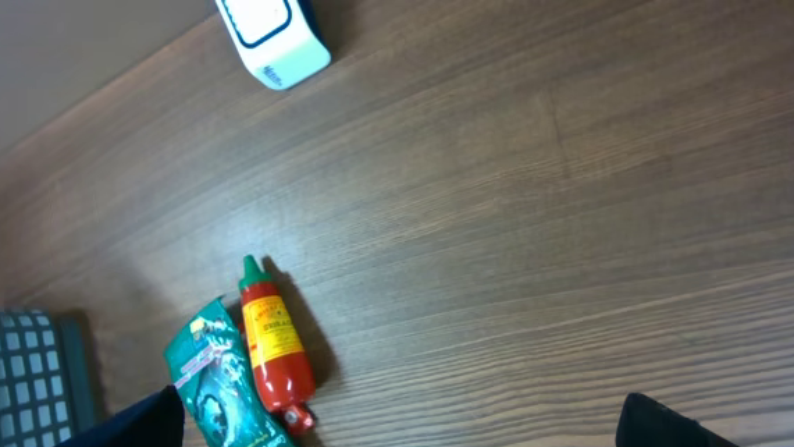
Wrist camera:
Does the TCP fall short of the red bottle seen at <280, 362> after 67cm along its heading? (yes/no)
No
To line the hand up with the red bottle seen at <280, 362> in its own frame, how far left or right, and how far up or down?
13.1cm left, then 23.8cm down
